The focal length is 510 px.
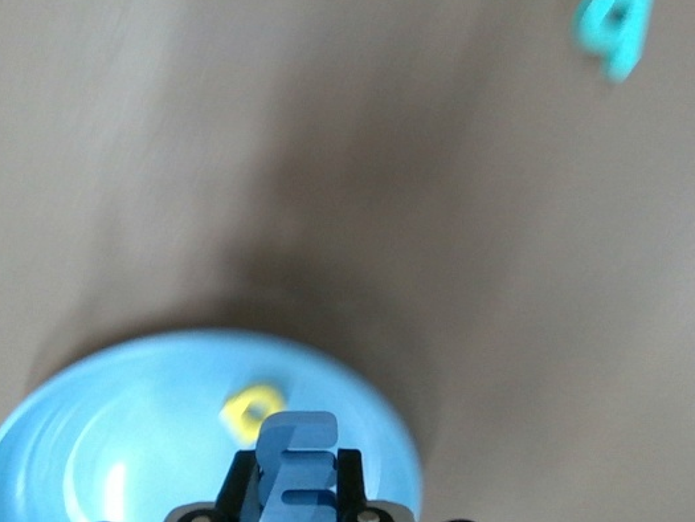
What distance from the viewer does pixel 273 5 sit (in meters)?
0.190

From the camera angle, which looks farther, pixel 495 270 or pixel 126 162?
pixel 495 270

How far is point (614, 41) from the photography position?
210 millimetres

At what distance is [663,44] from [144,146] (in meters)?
0.215

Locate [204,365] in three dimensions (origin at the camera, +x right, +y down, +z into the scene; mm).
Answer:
(-61, 45, 216)

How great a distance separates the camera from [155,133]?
0.645 feet

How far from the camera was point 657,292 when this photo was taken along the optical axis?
0.846ft

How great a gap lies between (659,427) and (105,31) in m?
0.332

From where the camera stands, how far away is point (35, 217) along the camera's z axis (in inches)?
7.81

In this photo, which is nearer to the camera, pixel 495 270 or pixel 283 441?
pixel 283 441

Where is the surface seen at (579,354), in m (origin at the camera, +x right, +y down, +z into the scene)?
(0.118, 0.048, 0.262)

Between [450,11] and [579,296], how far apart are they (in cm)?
14.3

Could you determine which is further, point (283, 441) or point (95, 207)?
point (95, 207)

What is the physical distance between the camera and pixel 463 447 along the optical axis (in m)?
0.269

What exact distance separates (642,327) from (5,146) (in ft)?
0.978

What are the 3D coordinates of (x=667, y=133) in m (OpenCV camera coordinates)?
(0.141, -0.056, 0.232)

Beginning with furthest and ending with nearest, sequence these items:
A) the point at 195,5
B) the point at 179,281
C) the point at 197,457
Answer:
the point at 197,457 > the point at 179,281 > the point at 195,5

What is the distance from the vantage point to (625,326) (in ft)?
0.857

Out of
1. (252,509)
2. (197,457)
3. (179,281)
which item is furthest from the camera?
(197,457)

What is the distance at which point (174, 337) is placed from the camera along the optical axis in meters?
0.223

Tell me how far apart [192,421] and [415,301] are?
116 millimetres

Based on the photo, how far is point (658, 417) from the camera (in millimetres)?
285

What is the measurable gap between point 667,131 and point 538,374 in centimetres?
12.6
